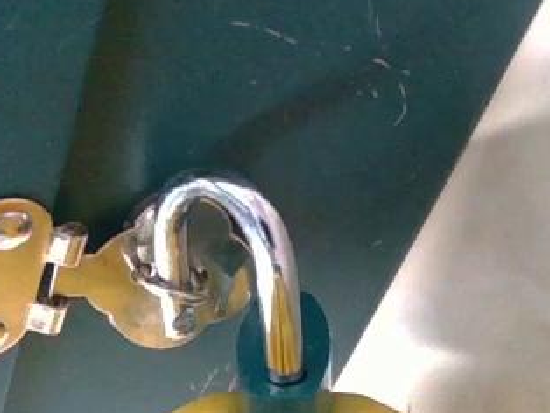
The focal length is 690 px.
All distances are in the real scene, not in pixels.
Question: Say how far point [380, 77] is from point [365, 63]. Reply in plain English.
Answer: The straight-line distance between point [380, 77] and point [365, 63] is 0.4 centimetres.

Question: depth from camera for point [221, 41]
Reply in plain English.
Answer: Seen from the camera, point [221, 41] lies at a depth of 7.5 centimetres.

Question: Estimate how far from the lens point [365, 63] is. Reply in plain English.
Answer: Along the camera's viewing axis, point [365, 63] is 8.4 centimetres out.

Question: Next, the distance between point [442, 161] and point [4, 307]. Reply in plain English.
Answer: In the real scene, point [442, 161] and point [4, 307] are separated by 6.2 centimetres, point to point.

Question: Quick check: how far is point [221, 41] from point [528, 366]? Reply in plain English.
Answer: The straight-line distance between point [221, 41] and point [528, 366] is 6.0 centimetres.

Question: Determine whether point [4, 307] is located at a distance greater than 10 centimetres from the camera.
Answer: no

